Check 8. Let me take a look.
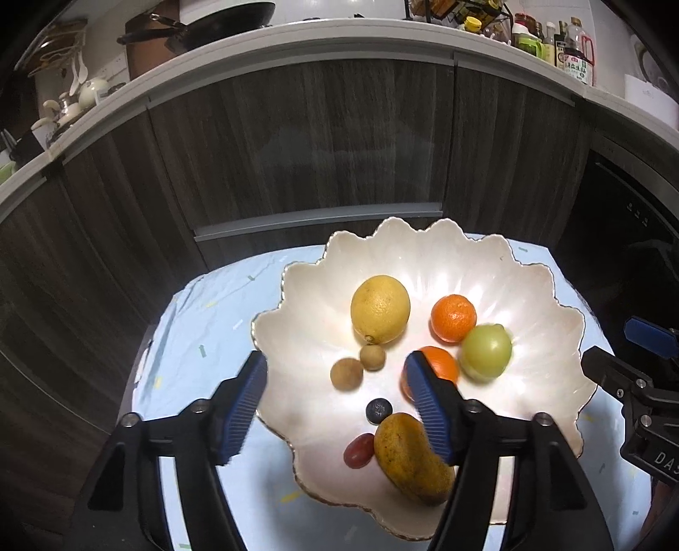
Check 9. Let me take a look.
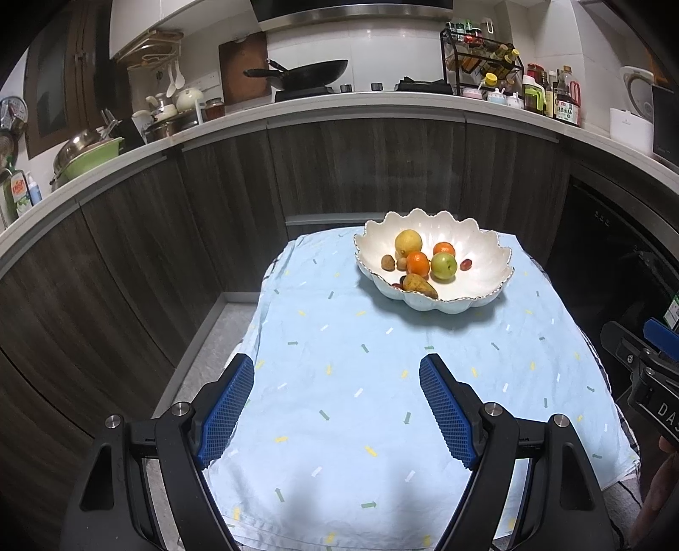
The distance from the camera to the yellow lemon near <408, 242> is 459 mm.
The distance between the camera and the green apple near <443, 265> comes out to 411 mm.
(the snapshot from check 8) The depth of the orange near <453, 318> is 213 mm.
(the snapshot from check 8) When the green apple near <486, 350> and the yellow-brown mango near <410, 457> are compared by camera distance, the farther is the green apple.
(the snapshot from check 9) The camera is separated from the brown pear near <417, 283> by 370 mm.
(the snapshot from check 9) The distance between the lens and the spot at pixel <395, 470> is 215 mm.
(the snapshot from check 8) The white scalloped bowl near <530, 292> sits 212 mm from the camera.
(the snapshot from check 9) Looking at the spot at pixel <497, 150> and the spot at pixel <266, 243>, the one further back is the spot at pixel <266, 243>.
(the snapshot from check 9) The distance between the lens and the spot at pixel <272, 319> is 401 mm.
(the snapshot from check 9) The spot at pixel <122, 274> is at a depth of 560 mm.
